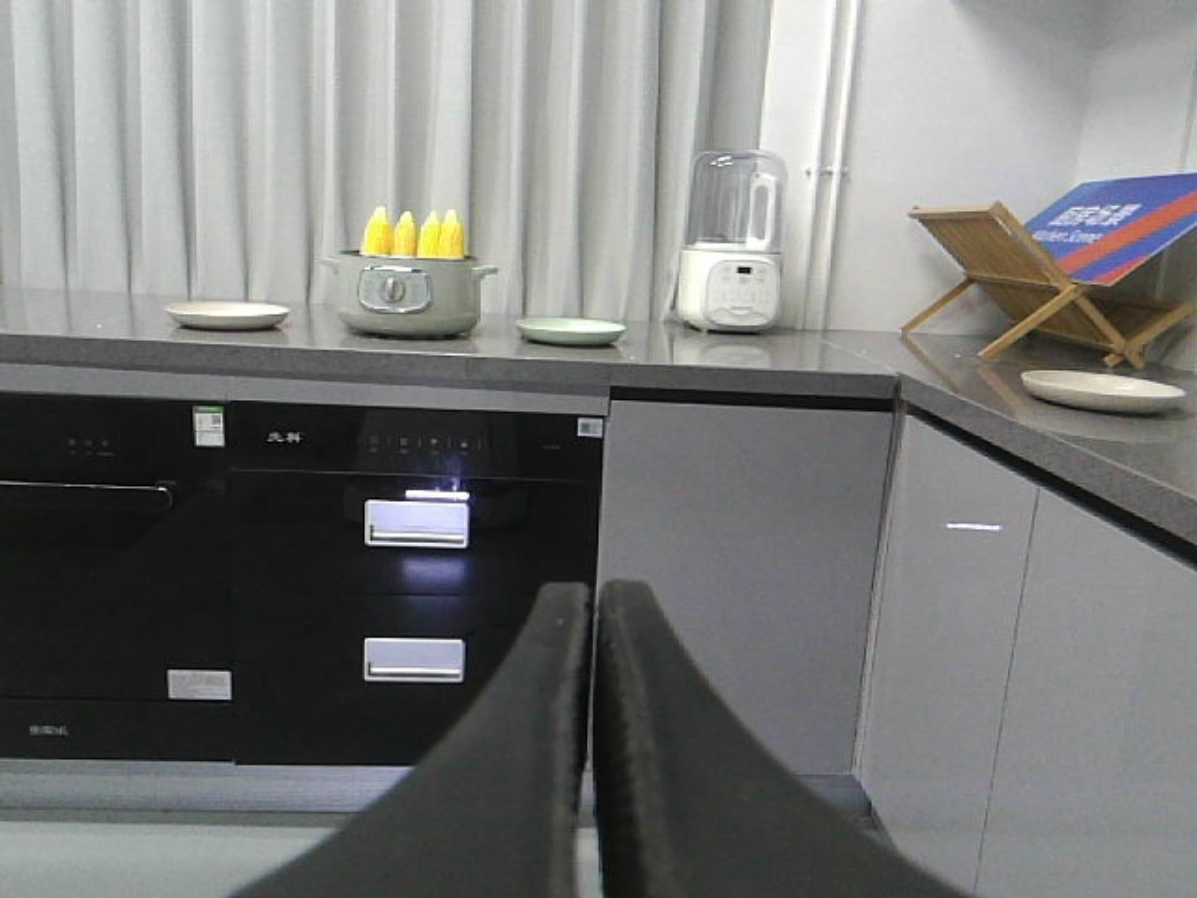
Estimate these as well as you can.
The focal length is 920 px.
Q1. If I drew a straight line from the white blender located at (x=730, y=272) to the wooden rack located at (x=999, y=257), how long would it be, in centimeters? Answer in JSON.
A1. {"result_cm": 50.2}

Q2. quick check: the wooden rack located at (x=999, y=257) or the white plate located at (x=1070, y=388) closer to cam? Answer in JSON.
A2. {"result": "white plate"}

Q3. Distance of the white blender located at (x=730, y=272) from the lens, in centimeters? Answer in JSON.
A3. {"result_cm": 183.9}

